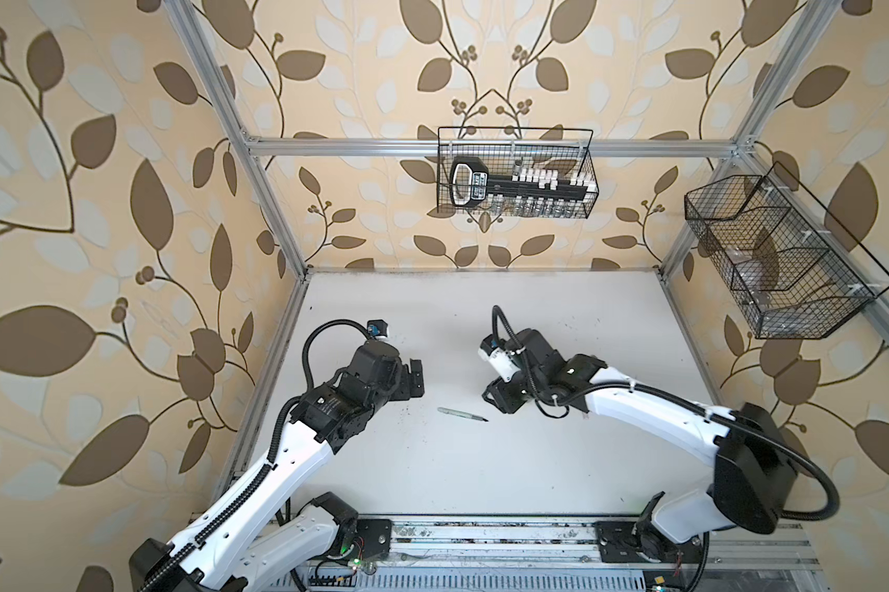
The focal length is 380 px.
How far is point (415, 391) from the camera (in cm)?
69.9
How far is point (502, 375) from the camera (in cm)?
73.7
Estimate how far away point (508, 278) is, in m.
1.22
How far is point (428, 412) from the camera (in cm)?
92.8
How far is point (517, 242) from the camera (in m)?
1.18
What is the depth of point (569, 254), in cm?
121.1
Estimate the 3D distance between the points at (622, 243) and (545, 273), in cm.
24.9
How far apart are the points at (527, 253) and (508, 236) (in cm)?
9.3
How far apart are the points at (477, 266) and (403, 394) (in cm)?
66.5
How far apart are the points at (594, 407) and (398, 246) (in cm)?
80.7
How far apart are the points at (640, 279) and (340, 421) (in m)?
1.03
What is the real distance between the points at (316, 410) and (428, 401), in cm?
45.7
